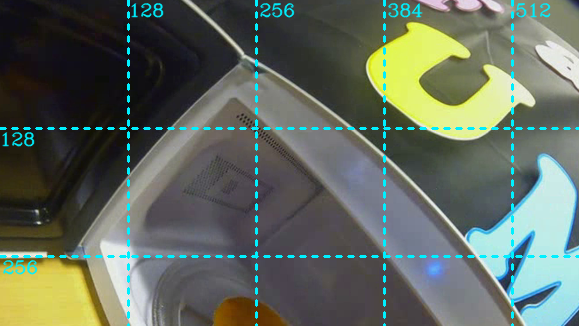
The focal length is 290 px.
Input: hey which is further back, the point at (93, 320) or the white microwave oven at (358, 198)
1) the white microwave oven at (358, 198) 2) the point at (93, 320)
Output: 2) the point at (93, 320)
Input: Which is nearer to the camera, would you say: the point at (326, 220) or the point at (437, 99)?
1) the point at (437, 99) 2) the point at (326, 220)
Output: 2) the point at (326, 220)
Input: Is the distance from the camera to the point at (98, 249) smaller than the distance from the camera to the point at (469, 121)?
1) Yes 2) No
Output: 1) Yes
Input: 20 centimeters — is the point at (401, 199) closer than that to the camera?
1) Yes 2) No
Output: 1) Yes
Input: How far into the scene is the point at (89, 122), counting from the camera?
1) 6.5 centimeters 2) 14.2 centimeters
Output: 2) 14.2 centimeters
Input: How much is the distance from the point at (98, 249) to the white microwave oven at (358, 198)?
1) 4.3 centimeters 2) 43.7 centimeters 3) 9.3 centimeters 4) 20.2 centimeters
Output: 4) 20.2 centimeters
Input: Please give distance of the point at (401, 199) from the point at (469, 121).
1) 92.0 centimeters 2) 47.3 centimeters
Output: 2) 47.3 centimeters
